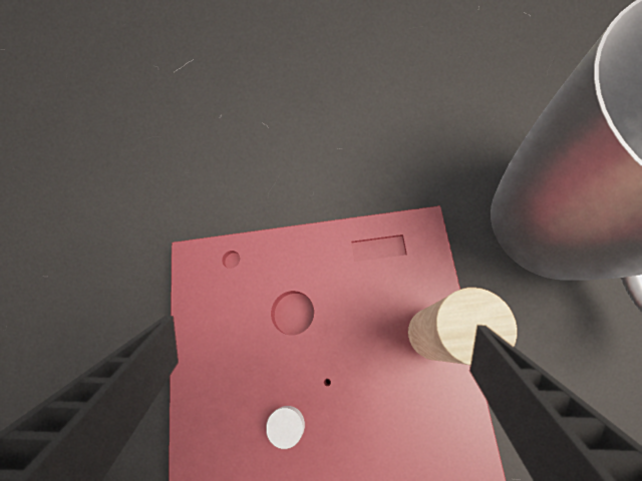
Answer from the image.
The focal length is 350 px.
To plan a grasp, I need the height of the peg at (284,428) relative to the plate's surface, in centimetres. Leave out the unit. 0.8
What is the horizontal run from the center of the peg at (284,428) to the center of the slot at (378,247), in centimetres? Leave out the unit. 10.8
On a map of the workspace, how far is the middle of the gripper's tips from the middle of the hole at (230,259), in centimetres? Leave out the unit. 8.1
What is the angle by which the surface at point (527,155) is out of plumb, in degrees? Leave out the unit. 3
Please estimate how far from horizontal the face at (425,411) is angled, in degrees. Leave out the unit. 0
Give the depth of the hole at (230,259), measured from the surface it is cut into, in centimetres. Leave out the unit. 0.6
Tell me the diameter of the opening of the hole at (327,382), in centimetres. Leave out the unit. 0.4
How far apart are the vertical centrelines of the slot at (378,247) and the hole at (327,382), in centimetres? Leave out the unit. 8.0
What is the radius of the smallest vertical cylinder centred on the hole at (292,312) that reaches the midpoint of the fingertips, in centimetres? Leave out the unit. 3.1
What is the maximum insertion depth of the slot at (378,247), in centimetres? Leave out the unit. 0.4
